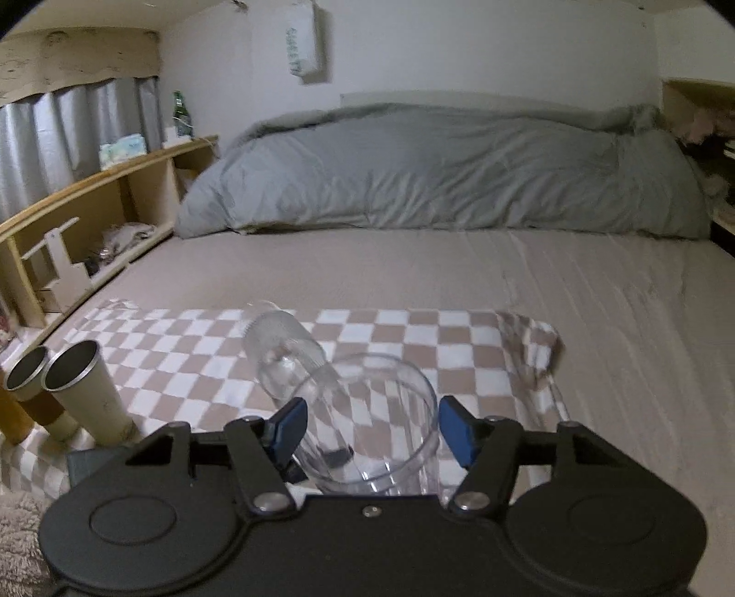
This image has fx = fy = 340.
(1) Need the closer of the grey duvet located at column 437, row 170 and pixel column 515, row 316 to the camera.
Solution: pixel column 515, row 316
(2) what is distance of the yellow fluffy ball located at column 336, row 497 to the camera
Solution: not in the image
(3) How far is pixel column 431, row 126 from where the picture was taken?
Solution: roughly 39.4 in
